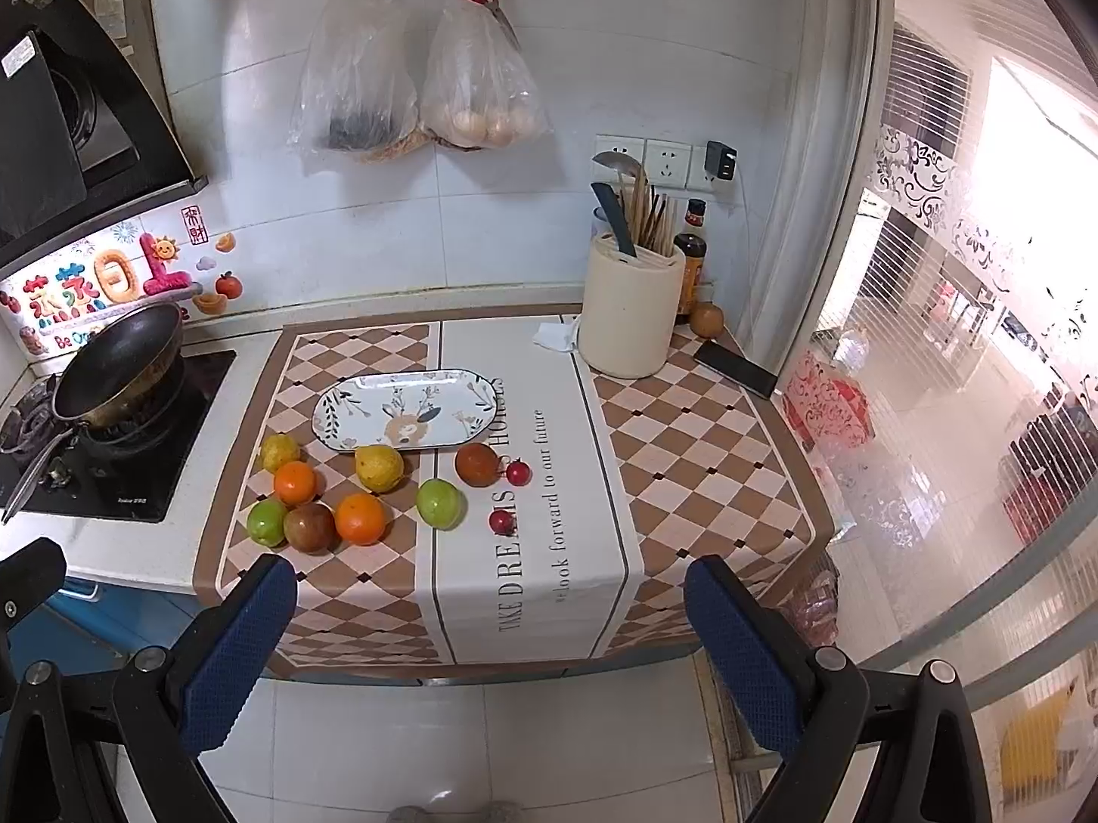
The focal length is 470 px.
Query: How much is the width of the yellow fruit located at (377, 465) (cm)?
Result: 6.2 centimeters.
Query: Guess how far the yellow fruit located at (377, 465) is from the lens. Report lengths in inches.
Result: 22.6 inches.
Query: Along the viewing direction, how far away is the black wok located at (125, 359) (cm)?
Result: 70.9 centimeters.
